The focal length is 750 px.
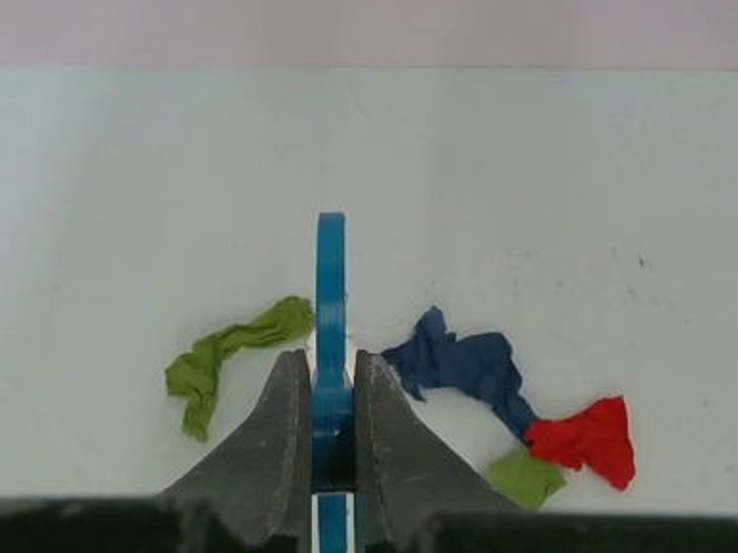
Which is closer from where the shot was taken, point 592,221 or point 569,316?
point 569,316

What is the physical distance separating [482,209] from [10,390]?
0.413 meters

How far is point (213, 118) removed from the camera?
2.399 feet

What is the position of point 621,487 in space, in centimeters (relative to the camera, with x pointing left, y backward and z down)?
(-16.9, -50.1, 14.2)

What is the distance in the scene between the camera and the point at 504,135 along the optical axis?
69.7 cm

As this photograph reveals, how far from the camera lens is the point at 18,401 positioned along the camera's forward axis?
0.561 m

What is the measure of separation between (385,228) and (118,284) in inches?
9.07

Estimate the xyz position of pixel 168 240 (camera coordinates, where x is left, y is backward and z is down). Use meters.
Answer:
(0.176, -0.645, -0.032)

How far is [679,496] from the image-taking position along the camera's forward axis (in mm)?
501

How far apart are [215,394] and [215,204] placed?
0.191m

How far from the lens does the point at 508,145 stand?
69.0cm

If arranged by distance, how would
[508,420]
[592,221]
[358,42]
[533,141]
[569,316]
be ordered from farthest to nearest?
[358,42] > [533,141] > [592,221] > [569,316] > [508,420]

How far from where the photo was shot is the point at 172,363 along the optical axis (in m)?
0.574

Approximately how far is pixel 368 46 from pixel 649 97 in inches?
10.89

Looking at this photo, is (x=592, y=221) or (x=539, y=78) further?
(x=539, y=78)

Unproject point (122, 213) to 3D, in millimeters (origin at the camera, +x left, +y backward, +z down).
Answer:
(223, -666, -57)

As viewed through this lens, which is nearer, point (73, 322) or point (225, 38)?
point (73, 322)

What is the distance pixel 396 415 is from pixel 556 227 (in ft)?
1.811

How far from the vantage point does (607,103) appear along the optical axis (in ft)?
2.348

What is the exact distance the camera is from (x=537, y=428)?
51.0 cm

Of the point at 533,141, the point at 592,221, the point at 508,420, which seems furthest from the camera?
the point at 533,141

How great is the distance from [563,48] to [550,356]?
0.332 m

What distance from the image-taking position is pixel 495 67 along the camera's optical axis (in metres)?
0.753
